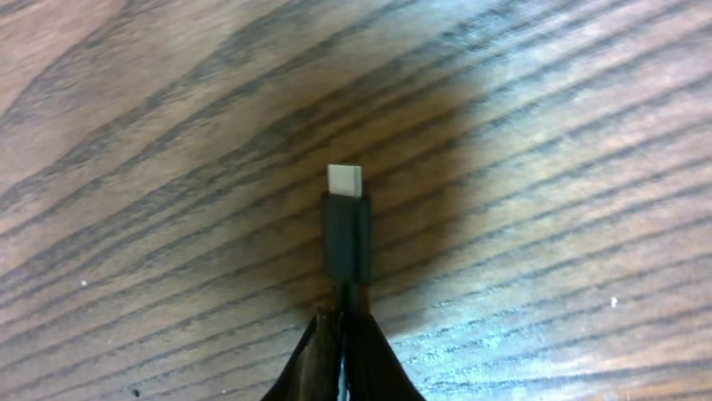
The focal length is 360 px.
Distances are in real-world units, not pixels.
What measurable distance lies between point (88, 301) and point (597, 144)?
0.138m

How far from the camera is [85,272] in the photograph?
9.9cm

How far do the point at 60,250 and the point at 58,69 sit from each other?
0.048 metres

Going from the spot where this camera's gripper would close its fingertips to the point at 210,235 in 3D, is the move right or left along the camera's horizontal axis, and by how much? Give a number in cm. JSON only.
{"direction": "left", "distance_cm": 3.6}

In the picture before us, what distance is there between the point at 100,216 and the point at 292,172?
5.4 cm

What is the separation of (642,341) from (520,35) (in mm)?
81

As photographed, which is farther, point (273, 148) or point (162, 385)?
point (162, 385)

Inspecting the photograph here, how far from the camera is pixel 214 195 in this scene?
9.0 cm

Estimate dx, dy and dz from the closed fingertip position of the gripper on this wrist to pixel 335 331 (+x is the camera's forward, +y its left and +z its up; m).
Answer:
(-0.014, 0.004, 0.005)

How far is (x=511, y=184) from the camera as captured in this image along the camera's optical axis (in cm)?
8.3

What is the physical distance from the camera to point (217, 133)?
0.086 meters

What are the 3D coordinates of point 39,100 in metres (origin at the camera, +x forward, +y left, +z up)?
(0.087, 0.077, 0.024)

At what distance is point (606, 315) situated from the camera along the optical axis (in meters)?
0.089

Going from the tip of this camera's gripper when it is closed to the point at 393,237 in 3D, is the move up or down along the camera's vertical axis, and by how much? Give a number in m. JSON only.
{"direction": "up", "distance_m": 0.025}

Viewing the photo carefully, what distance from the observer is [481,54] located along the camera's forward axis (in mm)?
76

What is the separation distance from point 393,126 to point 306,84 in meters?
0.022

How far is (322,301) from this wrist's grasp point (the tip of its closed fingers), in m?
0.011

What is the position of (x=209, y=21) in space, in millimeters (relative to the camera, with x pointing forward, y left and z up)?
(79, 32, 39)

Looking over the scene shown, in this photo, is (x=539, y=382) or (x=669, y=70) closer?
(x=669, y=70)

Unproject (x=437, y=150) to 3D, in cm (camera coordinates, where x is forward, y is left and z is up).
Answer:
(8.2, -1.9, 1.1)

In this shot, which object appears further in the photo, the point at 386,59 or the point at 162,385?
the point at 162,385

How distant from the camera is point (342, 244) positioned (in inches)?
3.40

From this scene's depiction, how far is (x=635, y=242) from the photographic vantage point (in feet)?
0.274

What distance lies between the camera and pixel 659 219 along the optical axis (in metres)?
0.082

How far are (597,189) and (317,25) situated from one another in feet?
0.238
